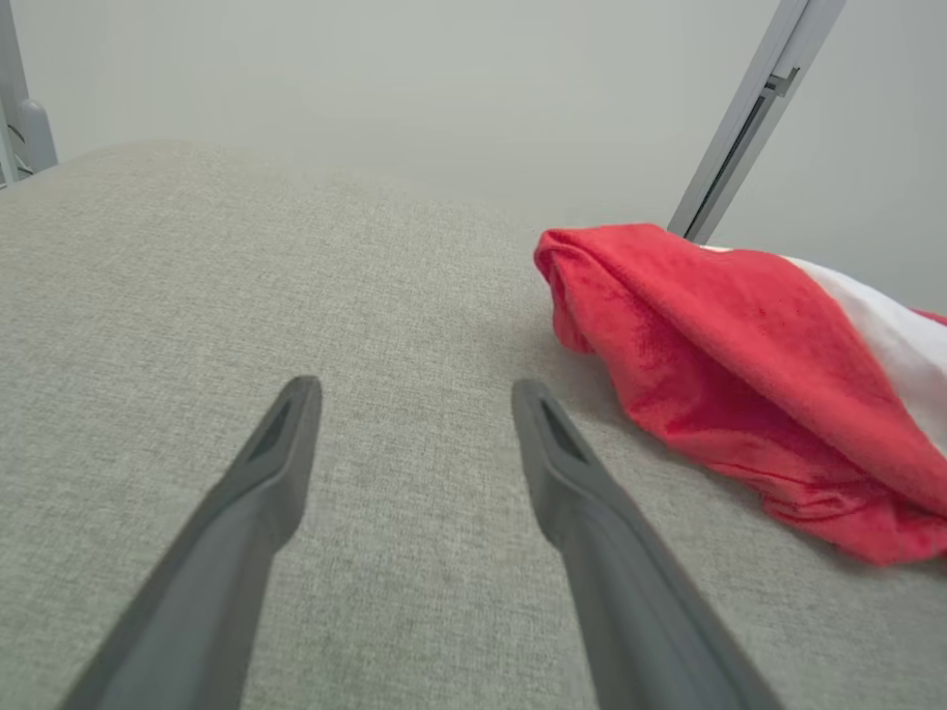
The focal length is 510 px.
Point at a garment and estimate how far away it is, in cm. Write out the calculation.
Position in the image: (788, 385)
Opposite edges: (781, 520), (883, 294)
Apparent span = sqrt((883 - 781)^2 + (520 - 294)^2) = 248 px
Physical span: about 9.3 cm
Depth = focal length * physical span / apparent span = 510 * 9.3 / 248 = 19.1 cm
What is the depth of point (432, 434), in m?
0.20
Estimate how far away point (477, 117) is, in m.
0.69
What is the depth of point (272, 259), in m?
0.28
